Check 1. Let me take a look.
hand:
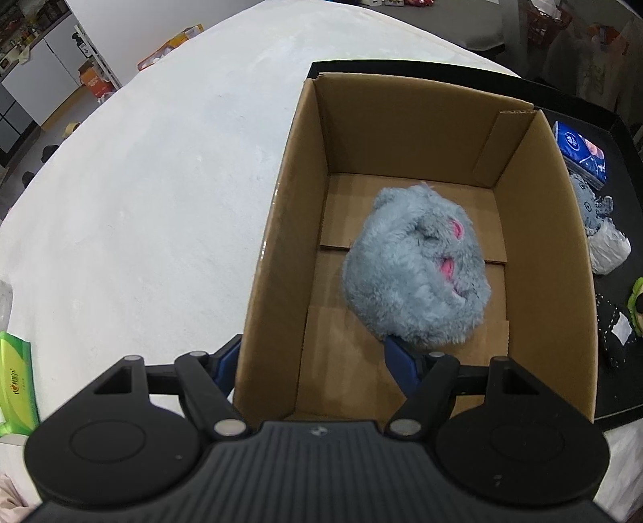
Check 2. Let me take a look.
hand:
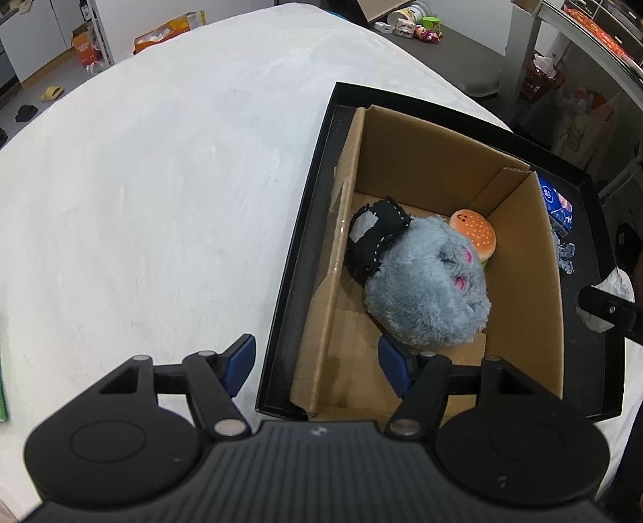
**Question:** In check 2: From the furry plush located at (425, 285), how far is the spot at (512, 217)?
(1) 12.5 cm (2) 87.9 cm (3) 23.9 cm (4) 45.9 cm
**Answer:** 1

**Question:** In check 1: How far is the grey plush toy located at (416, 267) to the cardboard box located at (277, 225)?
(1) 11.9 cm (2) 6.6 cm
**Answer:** 2

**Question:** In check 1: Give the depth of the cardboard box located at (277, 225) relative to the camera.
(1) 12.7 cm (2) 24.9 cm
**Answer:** 1

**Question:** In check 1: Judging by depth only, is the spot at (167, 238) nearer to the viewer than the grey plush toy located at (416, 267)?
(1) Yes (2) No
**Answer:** 2

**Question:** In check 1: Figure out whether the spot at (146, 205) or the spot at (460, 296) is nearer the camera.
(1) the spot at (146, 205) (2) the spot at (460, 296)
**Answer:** 2

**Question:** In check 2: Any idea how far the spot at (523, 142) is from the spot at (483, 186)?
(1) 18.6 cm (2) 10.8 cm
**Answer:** 1

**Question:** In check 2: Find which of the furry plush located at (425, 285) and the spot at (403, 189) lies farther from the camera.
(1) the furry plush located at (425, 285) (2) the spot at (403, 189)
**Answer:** 2

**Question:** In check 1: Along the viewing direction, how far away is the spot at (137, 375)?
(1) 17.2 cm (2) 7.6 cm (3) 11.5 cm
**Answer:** 2

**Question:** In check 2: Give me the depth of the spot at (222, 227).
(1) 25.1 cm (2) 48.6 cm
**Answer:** 1

